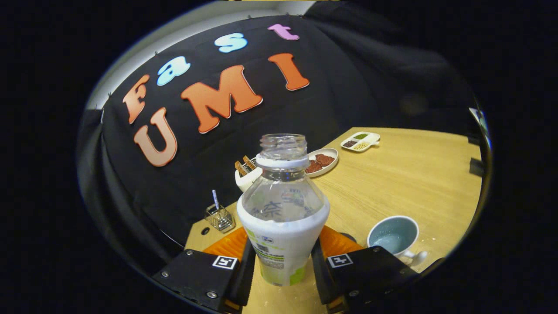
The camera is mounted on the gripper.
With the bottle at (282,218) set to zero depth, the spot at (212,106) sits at 47.2 centimetres.
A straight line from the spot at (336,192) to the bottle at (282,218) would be 33.9 centimetres long.
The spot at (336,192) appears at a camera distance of 37.2 centimetres.
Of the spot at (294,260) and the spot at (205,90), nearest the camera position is the spot at (294,260).
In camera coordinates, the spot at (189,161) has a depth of 56.8 centimetres.
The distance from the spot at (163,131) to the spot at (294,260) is 76.0 centimetres.
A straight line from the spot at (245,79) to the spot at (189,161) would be 51.9 centimetres long.
